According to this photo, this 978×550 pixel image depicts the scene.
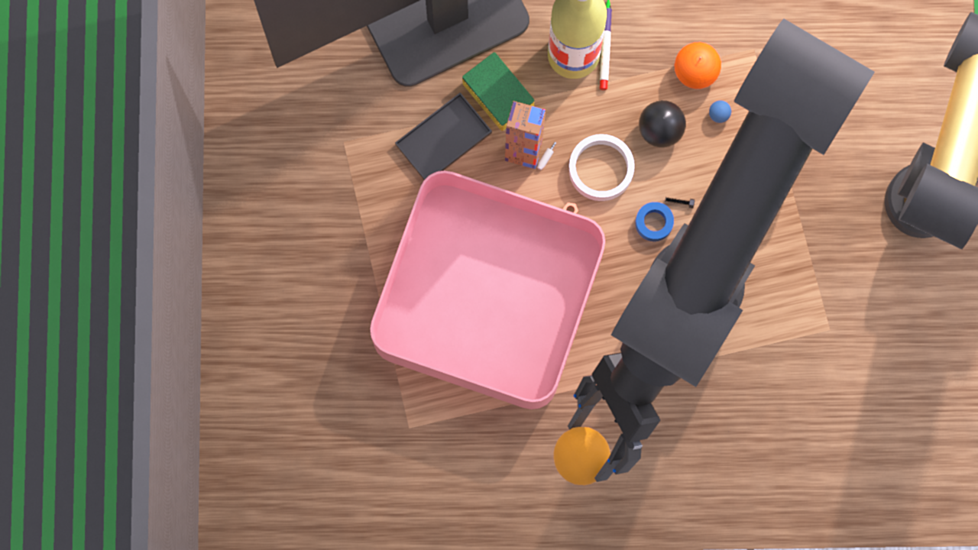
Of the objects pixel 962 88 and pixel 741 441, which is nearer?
pixel 962 88

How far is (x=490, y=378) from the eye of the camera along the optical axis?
9.930 ft

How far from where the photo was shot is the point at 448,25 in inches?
122.48

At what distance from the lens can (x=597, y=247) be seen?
3.06m

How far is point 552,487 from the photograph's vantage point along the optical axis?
3.00m

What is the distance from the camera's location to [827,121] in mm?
2270

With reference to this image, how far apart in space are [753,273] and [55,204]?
141.2 centimetres

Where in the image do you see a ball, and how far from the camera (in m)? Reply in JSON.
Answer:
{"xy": [720, 111], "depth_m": 3.074}

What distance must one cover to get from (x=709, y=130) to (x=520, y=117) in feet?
1.11

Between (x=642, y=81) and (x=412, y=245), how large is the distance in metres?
0.41

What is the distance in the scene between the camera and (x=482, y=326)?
9.978 feet

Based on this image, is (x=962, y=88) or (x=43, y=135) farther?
(x=43, y=135)

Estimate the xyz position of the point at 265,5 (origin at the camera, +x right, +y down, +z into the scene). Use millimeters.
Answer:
(-288, -347, 2756)

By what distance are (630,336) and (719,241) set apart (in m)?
0.15

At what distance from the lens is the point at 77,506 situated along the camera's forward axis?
375.0 cm

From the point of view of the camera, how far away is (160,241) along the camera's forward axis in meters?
2.66

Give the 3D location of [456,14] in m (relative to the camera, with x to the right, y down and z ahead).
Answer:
(-0.047, -0.374, 3.081)
